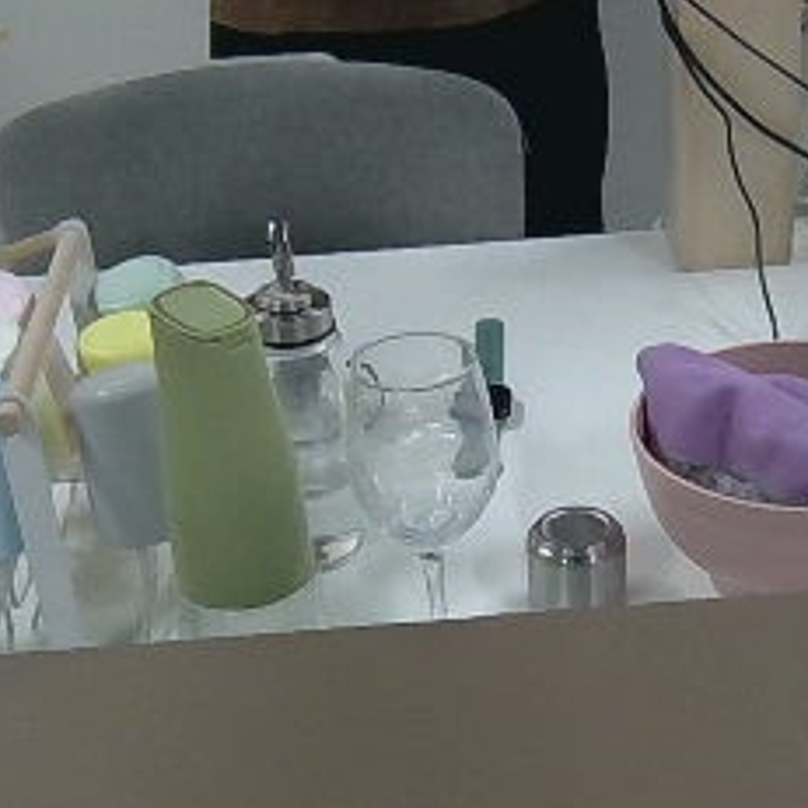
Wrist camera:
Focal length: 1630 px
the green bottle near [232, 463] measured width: 5.5 cm
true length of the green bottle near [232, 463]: 15.5 cm
